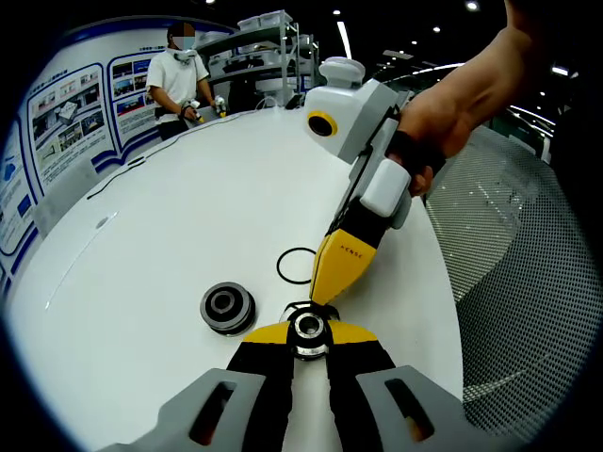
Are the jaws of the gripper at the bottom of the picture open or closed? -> Nearly closed, around a round part
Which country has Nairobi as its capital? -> Kenya
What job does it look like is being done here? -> Hand-held grippers are being used to handle small round parts on a white table.
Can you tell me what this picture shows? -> A wide-angle view of a white table where yellow-tipped grippers are working on a round metal part, with a similar dark part and a black ring nearby, and a person in a white shirt standing in the background.
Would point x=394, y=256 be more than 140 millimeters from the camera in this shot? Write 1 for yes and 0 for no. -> 1
